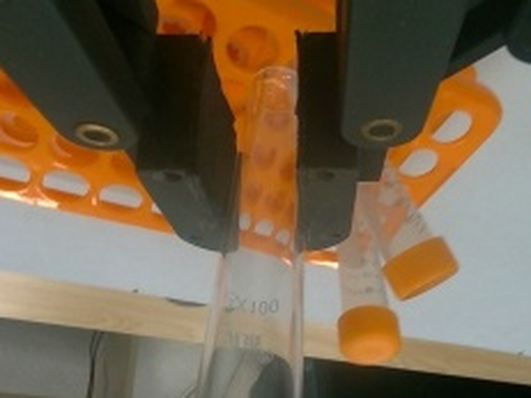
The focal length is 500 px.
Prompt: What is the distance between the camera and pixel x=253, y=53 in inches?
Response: About 6.8 inches

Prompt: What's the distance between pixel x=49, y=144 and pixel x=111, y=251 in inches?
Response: About 5.8 inches

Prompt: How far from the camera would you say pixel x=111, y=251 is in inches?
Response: About 13.1 inches

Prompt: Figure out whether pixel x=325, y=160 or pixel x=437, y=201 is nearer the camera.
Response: Pixel x=325, y=160

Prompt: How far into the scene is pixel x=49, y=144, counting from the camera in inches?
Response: About 7.7 inches

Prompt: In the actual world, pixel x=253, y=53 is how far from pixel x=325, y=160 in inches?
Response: About 4.2 inches

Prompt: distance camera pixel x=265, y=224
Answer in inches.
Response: About 3.2 inches

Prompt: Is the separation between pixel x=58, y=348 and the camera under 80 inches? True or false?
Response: True

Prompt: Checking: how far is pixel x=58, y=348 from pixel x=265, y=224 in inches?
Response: About 64.8 inches

